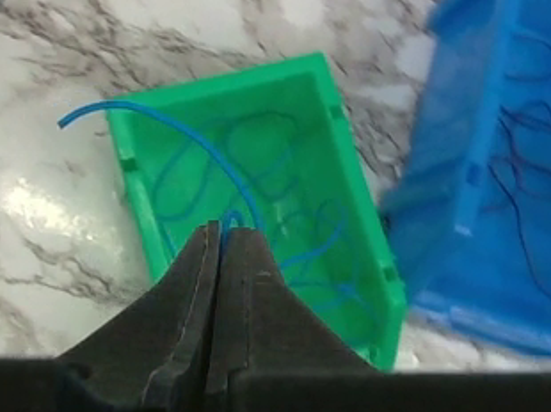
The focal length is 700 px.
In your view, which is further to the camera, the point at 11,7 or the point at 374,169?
the point at 374,169

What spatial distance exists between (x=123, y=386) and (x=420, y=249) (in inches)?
12.18

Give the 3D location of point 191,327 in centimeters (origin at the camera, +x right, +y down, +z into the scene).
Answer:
(-1.1, 1.5, 9.0)

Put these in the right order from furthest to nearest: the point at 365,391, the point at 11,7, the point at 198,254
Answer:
the point at 11,7 → the point at 198,254 → the point at 365,391

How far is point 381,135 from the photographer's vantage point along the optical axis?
45.7 centimetres

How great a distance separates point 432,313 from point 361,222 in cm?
7.3

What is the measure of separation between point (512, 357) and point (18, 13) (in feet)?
1.224

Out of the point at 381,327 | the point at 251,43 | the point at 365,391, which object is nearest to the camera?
the point at 365,391

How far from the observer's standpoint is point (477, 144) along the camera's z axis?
0.346 metres

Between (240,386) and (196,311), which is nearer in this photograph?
(240,386)

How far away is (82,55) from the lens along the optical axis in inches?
16.35

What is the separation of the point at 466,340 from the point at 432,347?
0.079 ft

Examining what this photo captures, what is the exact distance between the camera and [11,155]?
39.8 cm

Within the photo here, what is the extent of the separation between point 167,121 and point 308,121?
0.260ft

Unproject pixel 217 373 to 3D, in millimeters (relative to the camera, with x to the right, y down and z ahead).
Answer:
(-6, 18, 76)

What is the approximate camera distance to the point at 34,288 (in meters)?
0.392

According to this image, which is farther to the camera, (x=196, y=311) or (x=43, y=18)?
(x=43, y=18)

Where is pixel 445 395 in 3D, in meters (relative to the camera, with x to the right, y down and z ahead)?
(0.008, 0.009, 0.033)

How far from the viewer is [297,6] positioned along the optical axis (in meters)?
0.455

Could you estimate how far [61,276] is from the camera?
396mm

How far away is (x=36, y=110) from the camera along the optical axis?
40.4 centimetres

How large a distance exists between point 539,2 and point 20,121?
0.340 m

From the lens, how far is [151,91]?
1.123 ft
